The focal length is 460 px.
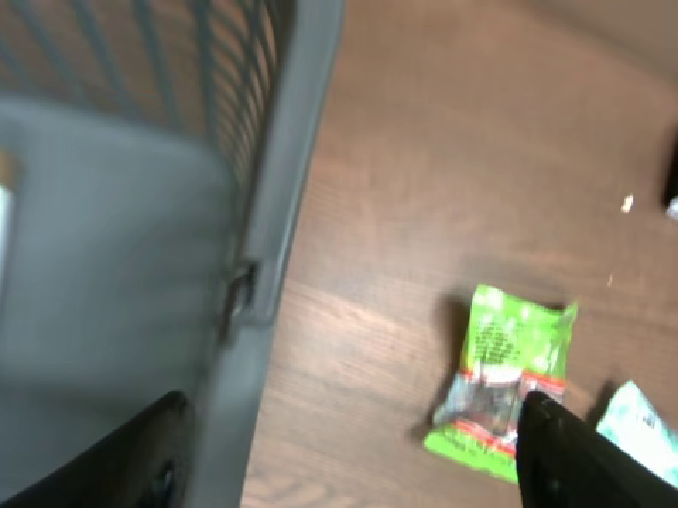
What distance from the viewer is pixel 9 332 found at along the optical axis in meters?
0.35

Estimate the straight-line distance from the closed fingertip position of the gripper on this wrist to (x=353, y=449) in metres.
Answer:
0.34

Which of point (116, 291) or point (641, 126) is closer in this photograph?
point (116, 291)

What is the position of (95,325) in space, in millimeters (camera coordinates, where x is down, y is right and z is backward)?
(55, -189, -358)

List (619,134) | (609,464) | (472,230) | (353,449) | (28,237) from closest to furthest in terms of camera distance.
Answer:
(609,464) < (28,237) < (353,449) < (472,230) < (619,134)

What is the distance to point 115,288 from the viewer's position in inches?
14.30

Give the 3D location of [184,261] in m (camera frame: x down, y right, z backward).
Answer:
(0.006, -0.126, -0.376)

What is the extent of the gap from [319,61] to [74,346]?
12.47 inches

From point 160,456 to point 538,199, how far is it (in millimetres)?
466

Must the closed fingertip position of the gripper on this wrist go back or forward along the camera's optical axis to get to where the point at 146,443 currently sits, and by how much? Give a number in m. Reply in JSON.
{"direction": "back", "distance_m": 0.020}

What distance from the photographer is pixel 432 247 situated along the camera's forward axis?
0.44 m

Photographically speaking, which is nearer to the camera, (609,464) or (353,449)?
(609,464)

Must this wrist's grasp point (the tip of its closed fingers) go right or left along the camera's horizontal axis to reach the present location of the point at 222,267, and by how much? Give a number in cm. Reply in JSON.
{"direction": "left", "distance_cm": 9.8}

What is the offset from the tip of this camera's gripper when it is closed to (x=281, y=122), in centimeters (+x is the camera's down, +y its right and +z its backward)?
(-7.4, -1.9, -4.6)

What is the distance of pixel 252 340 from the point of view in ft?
0.47

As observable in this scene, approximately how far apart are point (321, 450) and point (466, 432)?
13.0 centimetres

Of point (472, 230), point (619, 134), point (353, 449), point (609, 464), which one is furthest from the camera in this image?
point (619, 134)

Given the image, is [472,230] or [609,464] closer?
[609,464]

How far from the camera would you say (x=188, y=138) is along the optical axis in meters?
0.38

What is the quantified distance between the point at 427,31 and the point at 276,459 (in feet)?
1.44

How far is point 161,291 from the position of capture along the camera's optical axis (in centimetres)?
36.9

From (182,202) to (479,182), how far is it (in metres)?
0.28

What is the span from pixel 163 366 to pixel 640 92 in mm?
570

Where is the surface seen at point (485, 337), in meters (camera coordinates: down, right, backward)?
(0.072, 0.126, -0.392)

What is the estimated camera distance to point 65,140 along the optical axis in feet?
1.21

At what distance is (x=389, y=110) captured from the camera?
451 millimetres

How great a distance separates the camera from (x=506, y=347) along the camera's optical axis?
0.39 metres
